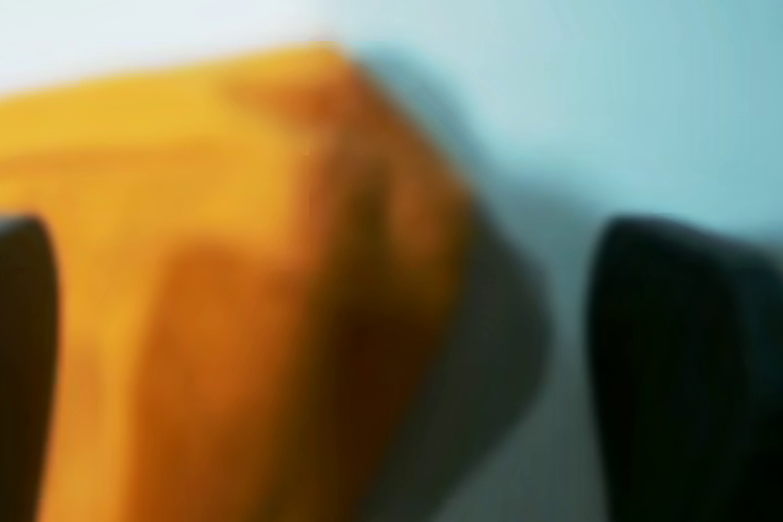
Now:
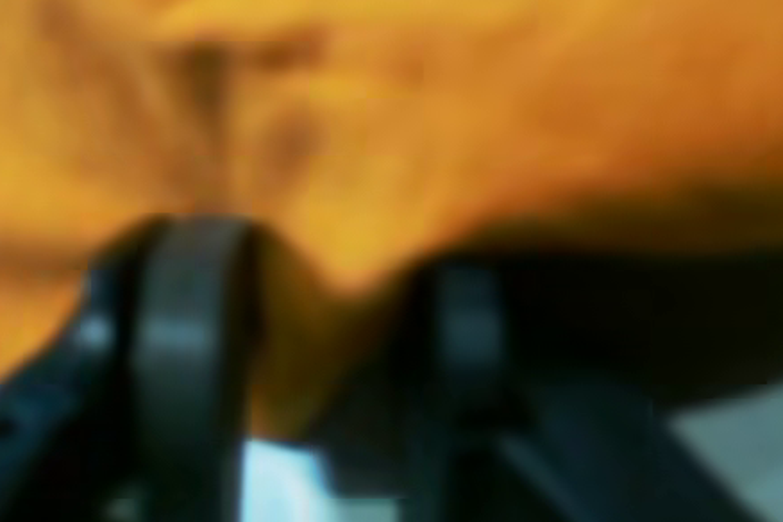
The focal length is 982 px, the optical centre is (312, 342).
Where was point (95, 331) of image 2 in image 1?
on the gripper
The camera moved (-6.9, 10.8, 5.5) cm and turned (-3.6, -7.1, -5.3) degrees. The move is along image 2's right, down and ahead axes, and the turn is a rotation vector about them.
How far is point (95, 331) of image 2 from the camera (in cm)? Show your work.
In image 1: it moves with the camera, so can't triangulate
Depth ≈ 9.2 cm
